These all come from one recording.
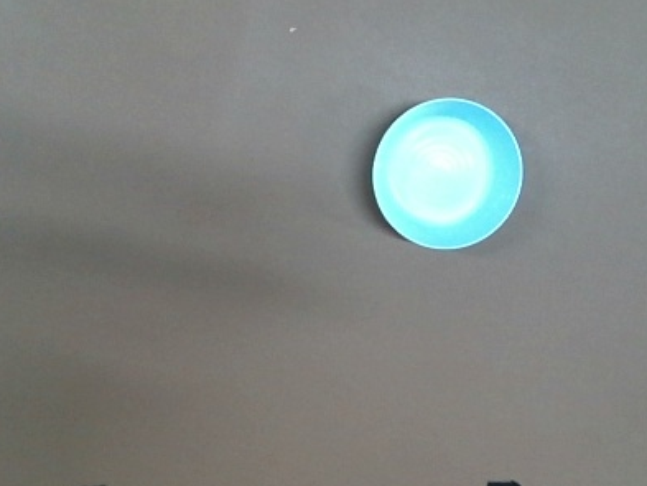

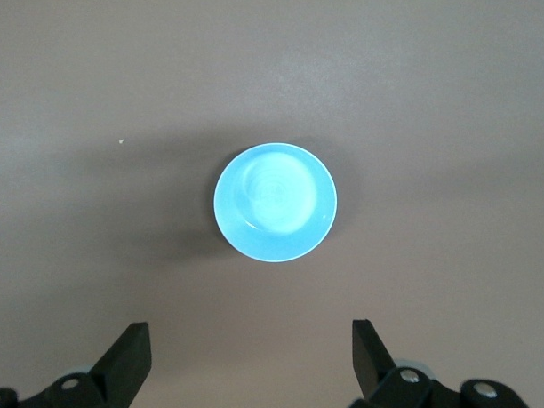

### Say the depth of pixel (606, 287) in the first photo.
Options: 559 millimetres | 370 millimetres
559 millimetres

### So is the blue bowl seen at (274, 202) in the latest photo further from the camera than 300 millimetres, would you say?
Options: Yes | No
Yes

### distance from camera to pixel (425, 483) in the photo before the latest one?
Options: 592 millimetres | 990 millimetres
592 millimetres

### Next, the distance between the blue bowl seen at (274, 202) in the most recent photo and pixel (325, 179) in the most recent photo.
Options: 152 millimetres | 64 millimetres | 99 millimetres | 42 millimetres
64 millimetres

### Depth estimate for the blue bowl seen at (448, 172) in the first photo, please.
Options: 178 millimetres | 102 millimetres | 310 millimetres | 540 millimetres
540 millimetres

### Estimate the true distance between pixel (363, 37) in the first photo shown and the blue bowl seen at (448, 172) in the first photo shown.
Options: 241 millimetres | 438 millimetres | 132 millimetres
132 millimetres

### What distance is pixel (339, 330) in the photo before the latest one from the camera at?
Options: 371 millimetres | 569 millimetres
569 millimetres

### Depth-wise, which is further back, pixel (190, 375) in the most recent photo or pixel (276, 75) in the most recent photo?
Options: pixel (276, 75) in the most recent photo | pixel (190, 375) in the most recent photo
pixel (190, 375) in the most recent photo

